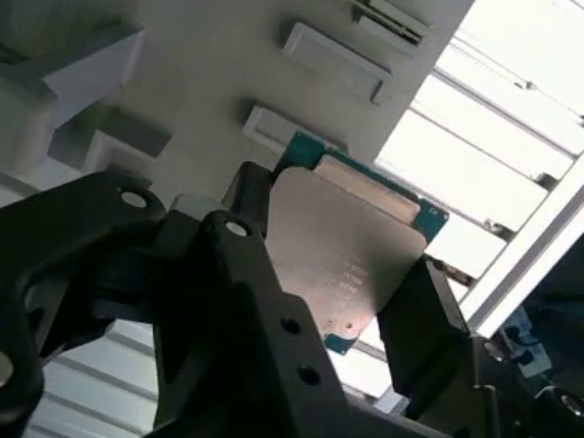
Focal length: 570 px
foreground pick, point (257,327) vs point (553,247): point (257,327)
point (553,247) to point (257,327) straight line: 32 centimeters
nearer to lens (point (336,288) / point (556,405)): point (556,405)
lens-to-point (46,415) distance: 43 centimeters
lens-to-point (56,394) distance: 42 centimeters
